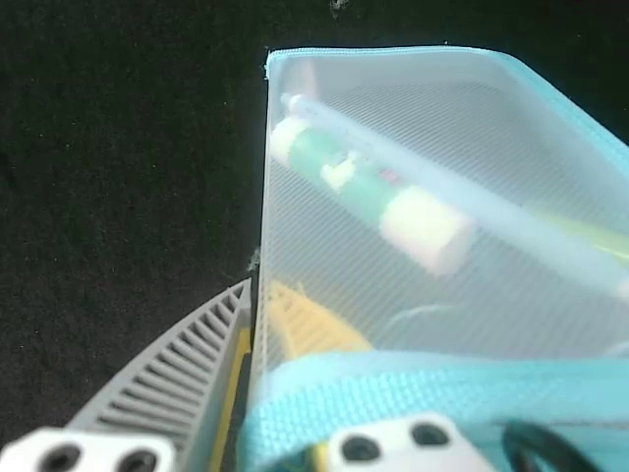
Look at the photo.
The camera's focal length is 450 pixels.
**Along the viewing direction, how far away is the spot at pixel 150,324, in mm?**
~256 mm.

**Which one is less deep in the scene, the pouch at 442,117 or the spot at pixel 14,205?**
The pouch at 442,117.

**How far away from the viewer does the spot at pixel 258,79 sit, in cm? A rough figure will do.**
~24 cm.

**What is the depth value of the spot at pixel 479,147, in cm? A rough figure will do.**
~20 cm.

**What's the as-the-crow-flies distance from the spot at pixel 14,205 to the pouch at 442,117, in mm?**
~230 mm.

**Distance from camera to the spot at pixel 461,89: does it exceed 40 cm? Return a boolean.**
False

